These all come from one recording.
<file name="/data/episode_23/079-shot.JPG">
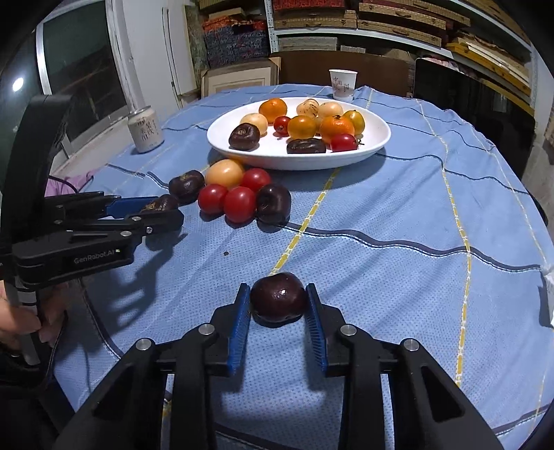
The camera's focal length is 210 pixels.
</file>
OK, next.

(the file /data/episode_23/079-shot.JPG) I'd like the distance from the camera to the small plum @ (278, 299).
11 cm
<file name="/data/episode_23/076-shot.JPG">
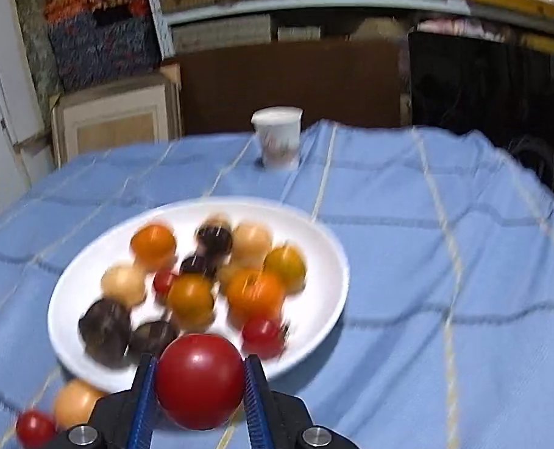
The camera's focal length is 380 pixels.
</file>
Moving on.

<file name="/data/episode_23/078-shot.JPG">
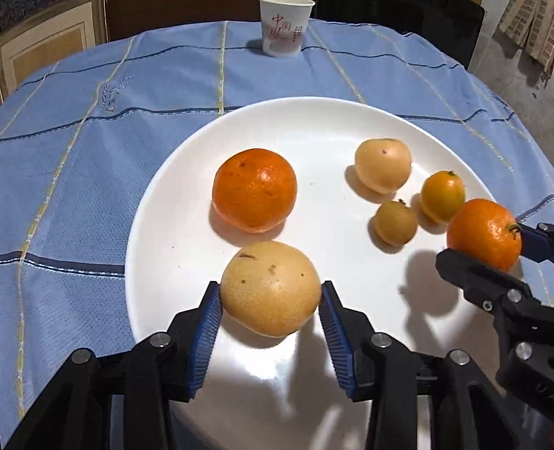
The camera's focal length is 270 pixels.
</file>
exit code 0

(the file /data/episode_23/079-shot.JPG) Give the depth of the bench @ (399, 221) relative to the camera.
17 cm
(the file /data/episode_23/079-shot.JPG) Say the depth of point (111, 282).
15 cm
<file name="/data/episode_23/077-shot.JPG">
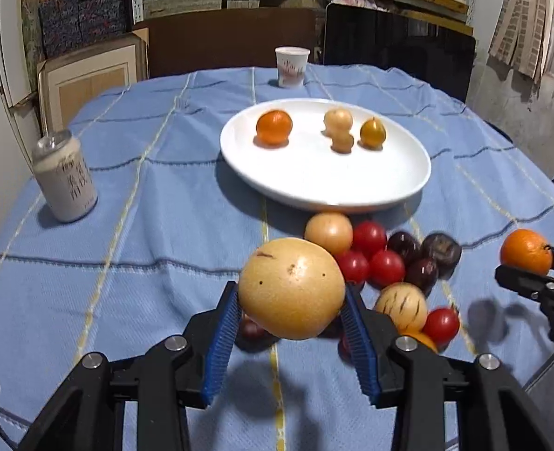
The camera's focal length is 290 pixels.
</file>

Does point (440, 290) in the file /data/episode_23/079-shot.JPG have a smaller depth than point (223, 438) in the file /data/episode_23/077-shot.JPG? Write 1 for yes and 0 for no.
1
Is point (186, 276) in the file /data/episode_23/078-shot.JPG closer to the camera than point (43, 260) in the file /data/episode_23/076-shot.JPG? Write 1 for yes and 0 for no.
1
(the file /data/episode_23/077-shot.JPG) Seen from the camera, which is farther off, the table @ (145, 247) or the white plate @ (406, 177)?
the white plate
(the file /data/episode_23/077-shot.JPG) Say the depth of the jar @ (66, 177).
24 cm
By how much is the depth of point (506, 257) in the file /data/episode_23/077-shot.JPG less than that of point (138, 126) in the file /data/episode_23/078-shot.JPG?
6 cm
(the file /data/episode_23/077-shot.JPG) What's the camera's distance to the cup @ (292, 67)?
52 cm
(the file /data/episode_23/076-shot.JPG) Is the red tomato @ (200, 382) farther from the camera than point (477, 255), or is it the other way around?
point (477, 255)
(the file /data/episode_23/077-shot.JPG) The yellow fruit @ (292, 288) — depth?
10 cm
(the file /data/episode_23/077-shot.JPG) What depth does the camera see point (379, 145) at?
36 cm
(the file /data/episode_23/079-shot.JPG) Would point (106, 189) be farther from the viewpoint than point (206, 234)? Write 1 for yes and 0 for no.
1
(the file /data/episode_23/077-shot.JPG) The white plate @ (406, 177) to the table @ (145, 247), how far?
30 cm
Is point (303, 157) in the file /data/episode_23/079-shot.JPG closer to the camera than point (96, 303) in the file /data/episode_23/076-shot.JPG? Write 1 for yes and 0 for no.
1
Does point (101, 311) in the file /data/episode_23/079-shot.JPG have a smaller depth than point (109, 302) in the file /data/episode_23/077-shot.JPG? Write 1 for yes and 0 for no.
1
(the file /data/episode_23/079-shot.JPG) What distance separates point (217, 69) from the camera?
121 cm
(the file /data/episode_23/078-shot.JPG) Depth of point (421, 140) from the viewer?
20 cm
